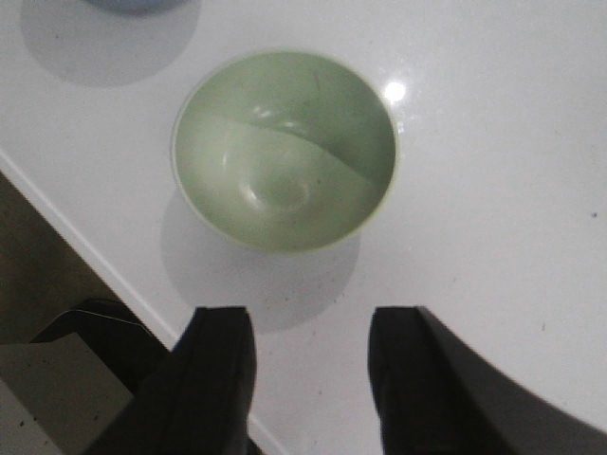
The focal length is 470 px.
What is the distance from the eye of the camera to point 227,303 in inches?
12.29

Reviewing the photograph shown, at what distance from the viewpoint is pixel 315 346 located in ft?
1.01

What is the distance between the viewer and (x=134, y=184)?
1.091ft

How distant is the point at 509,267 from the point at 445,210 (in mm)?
58

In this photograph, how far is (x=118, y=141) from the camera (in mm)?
341

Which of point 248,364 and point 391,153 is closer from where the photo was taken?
point 248,364

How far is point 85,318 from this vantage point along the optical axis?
0.97 metres

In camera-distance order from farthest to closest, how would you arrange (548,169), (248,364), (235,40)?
(235,40) > (548,169) > (248,364)

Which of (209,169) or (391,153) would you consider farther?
(209,169)

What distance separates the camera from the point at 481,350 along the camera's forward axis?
1.013 ft

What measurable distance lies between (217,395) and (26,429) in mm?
701

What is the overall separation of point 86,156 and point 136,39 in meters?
0.10

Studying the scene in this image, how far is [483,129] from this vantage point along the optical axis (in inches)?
13.81

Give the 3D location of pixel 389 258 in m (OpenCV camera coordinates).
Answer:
(0.062, 0.029, 0.323)

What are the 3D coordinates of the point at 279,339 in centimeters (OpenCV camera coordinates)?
(-1.4, 8.1, 30.7)

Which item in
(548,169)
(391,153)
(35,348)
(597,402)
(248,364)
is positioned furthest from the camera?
(35,348)

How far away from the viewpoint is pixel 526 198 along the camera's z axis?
13.28 inches

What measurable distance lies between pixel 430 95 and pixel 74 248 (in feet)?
0.92

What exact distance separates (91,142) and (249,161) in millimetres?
117

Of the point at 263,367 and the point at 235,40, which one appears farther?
the point at 235,40

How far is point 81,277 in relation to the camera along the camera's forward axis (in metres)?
1.11

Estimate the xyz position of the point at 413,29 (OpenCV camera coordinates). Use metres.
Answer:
(0.089, -0.148, 0.373)

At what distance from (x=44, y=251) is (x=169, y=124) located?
942mm
